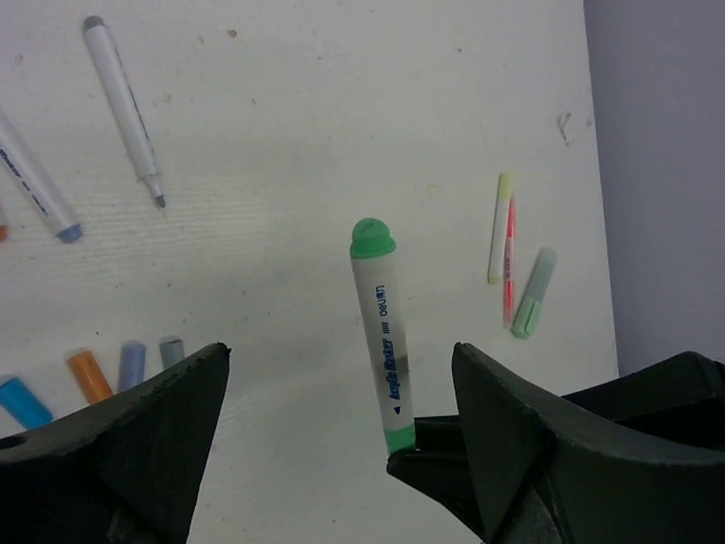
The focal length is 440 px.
Q1. If you measured from the camera, would the spot at (403, 104) or the spot at (476, 477) be closer?
A1. the spot at (476, 477)

Q2. Estimate the depth separation of the spot at (615, 355) relative to the spot at (249, 373). (Unit: cm) Roughly is fine. Say it as you would aloud.
A2. thirty-five centimetres

Q3. The spot at (324, 319) — depth (cm)? Roughly is fine. Say it as you would aloud.
A3. thirty-five centimetres

Q4. Camera-to-spot at (354, 299) range (cm)? Roughly is fine. Say it as you would aloud.
A4. thirty-seven centimetres

Q5. Find the distance between the spot at (13, 305) and the camera. (Unit: cm) Roughly is fine. Say it as you would aloud.
A5. twenty-three centimetres

